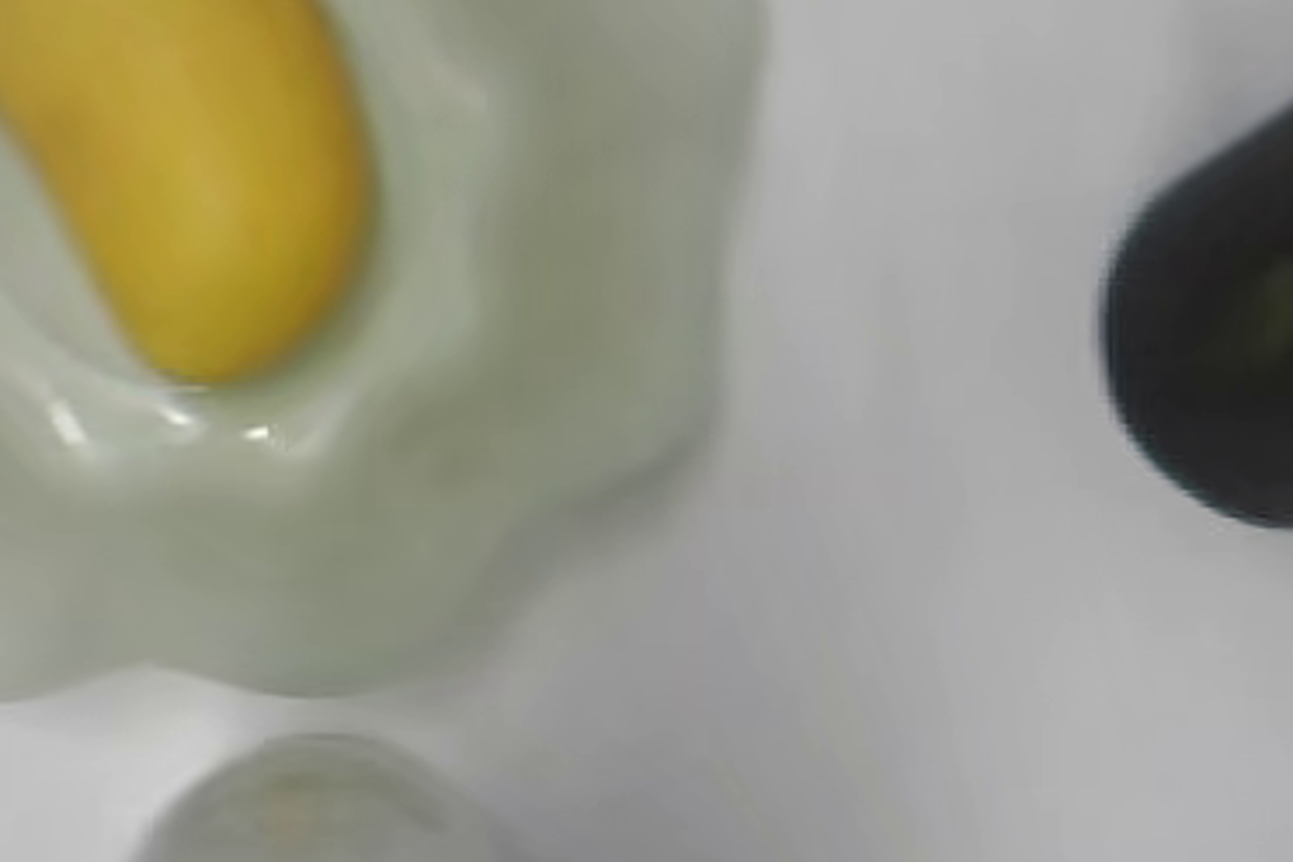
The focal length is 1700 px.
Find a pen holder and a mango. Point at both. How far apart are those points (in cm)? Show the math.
Pen holder: pixel (1270, 387), depth ≈ 30.3 cm
Mango: pixel (133, 15), depth ≈ 29.0 cm
Difference in the image plane ≈ 20.7 cm
Depth difference = 30.3 - 29.0 = 1.3 cm
Straight-line distance = sqrt(difference in the image plane^2 + depth difference^2) = sqrt(20.7^2 + 1.3^2) = 20.7 cm
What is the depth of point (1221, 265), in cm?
31.0
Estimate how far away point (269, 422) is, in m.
0.34
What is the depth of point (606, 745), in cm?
34.2
